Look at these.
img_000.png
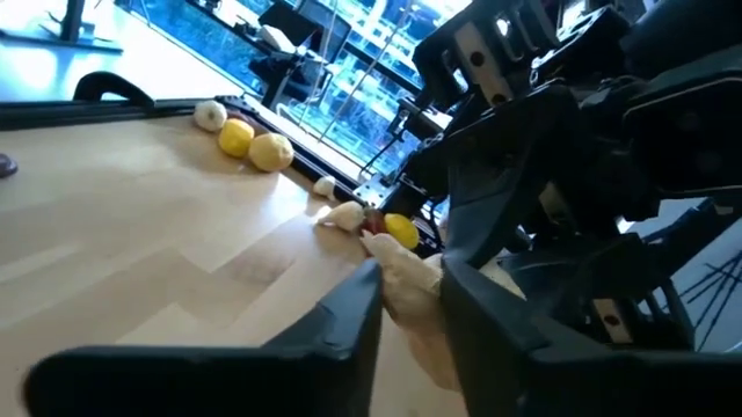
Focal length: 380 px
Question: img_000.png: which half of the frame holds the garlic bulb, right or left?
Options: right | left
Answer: left

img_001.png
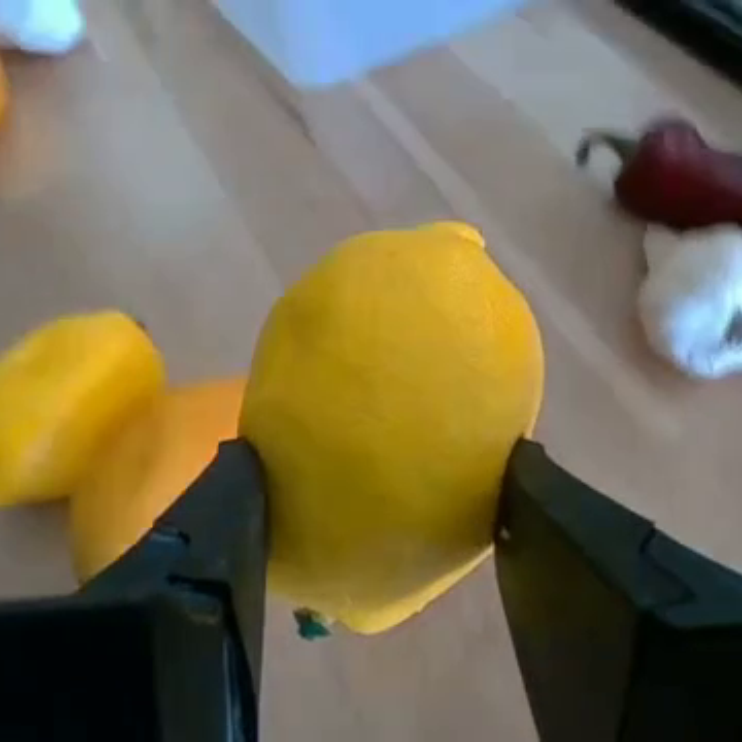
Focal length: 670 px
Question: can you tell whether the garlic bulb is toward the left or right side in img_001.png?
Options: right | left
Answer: right

